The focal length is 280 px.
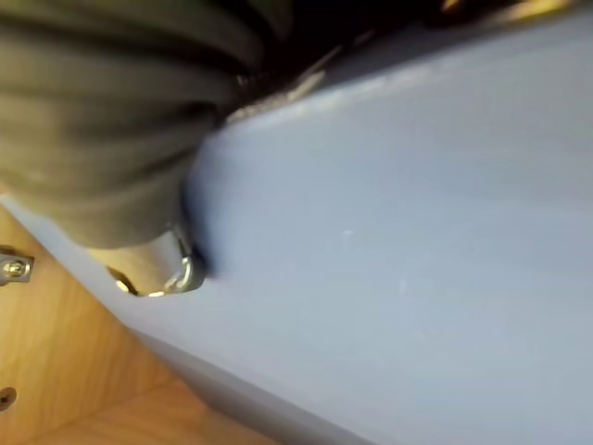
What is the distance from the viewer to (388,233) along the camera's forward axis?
5.9 cm

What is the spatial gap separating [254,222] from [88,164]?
4.1 cm

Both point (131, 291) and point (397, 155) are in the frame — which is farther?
point (131, 291)

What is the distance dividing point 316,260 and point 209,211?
38 mm

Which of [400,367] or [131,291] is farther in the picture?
[131,291]

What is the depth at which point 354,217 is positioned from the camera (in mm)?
62

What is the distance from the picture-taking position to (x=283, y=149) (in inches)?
2.46

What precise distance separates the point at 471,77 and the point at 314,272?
5.5cm

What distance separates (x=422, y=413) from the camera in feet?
0.313

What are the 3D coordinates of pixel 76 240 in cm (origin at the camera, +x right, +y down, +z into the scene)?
(-6.6, 0.2, 8.8)

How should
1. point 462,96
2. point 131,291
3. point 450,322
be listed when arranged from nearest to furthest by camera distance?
1. point 462,96
2. point 450,322
3. point 131,291

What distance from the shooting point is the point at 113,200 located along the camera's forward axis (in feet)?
0.245

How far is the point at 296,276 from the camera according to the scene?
0.279 ft

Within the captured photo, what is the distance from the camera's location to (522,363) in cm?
6.2

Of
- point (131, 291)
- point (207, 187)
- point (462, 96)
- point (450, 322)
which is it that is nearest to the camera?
point (462, 96)

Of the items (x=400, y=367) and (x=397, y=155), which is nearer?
(x=397, y=155)

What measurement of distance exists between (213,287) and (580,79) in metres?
0.117

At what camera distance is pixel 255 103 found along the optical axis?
0.065 metres

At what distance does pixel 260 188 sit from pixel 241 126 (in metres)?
0.016

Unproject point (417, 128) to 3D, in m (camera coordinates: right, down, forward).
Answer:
(0.022, -0.018, 0.048)

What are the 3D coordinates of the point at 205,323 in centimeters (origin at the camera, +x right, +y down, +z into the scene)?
(-4.3, 4.7, 14.8)

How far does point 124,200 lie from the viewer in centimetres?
7.6
